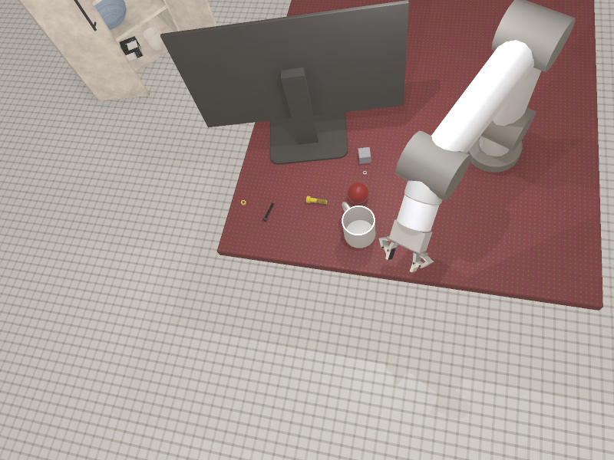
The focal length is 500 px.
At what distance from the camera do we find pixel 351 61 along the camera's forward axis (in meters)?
1.171

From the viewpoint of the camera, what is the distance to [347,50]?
113.8cm

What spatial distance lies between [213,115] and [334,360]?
0.950m

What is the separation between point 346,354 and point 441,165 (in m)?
0.994

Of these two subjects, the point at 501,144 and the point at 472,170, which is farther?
the point at 472,170

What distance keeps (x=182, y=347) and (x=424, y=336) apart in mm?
885

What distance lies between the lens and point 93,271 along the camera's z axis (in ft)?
6.777

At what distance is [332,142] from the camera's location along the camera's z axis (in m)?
1.405

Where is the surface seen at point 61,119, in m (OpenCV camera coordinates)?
(-1.196, -0.535, 2.446)

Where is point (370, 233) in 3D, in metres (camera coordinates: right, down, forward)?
(0.153, 0.008, 1.215)

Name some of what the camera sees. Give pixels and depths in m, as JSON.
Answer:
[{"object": "mug", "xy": [358, 225], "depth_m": 1.294}, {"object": "block", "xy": [364, 155], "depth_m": 1.348}, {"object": "monitor", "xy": [297, 73], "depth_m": 1.175}, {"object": "ball", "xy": [358, 192], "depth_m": 1.278}]

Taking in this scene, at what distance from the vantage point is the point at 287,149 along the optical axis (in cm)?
141.8

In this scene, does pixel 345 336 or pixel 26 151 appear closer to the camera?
pixel 345 336

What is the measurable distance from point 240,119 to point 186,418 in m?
1.071

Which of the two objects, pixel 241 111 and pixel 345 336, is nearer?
pixel 241 111

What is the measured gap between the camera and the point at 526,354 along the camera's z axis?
5.569 ft

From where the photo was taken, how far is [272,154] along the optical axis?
1.417 m

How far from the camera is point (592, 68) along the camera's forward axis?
140.0cm
